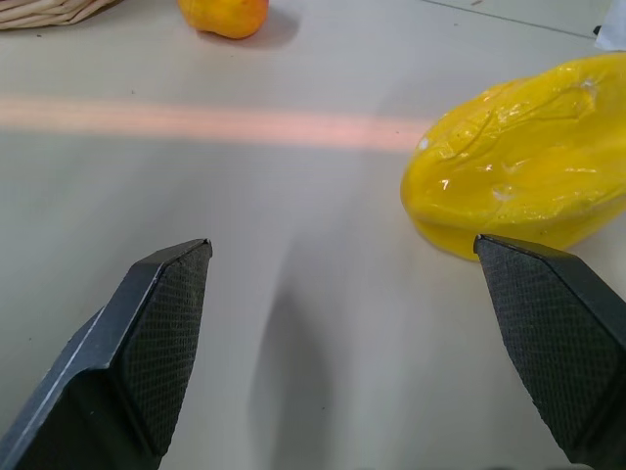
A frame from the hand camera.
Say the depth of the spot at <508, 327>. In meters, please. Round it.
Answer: Around 0.09 m.
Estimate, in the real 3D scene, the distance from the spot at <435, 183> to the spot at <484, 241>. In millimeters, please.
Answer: Around 42 mm.
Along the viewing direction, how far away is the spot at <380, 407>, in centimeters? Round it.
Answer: Around 11 cm.
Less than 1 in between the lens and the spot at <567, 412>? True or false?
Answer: False.
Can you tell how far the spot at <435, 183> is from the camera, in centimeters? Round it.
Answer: Around 14 cm.
